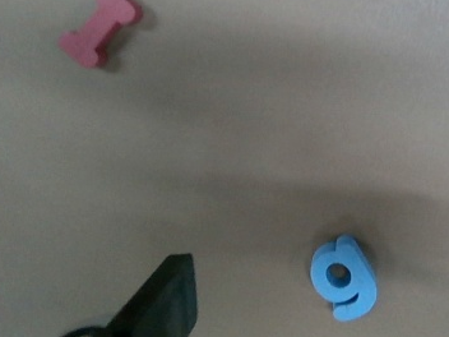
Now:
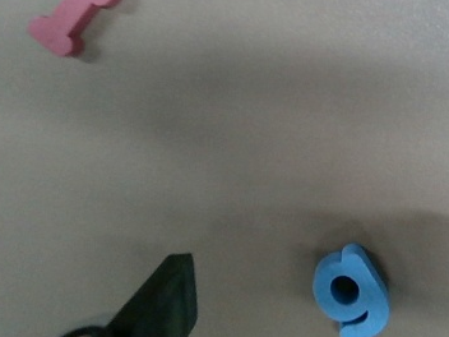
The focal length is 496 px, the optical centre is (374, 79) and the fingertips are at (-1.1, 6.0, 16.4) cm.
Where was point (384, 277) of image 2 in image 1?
[373, 262]
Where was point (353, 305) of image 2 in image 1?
[346, 288]
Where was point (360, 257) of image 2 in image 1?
[352, 246]
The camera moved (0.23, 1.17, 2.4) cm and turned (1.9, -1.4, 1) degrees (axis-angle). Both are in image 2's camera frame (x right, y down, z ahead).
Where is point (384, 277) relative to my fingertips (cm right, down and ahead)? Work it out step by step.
Same point in image 1: (373, 262)
Lens distortion: small
Corrected for the turn = (373, 262) rotated by (-1.9, 1.4, -1) degrees = (389, 281)
Parallax in x = 389 - 384 = 5 px, too small to triangulate
Depth by eye ≈ 18.8 cm
Right of the camera = (x - centre x) · depth / focal length = (384 - 374) · 18.8 / 496 = 0.4 cm
Down from the camera = (y - centre y) · depth / focal length = (277 - 79) · 18.8 / 496 = 7.5 cm
Offset = (right, down, depth) - fingertips = (0.4, 7.5, 18.8) - (-1.1, 6.0, 16.4) = (1.5, 1.5, 2.4) cm
Would closing now pinch that exact spot? no
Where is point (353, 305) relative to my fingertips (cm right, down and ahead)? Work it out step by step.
Same point in image 1: (346, 288)
Lens distortion: small
Corrected for the turn = (346, 288) rotated by (-1.9, 1.4, -1) degrees = (362, 308)
Parallax in x = 362 - 353 = 9 px, too small to triangulate
Depth by eye ≈ 18.0 cm
Right of the camera = (x - centre x) · depth / focal length = (353 - 374) · 18.0 / 496 = -0.8 cm
Down from the camera = (y - centre y) · depth / focal length = (305 - 79) · 18.0 / 496 = 8.2 cm
Offset = (right, down, depth) - fingertips = (-0.8, 8.2, 18.0) - (-1.1, 6.0, 16.4) = (0.3, 2.2, 1.6) cm
Would closing now pinch that exact spot? no
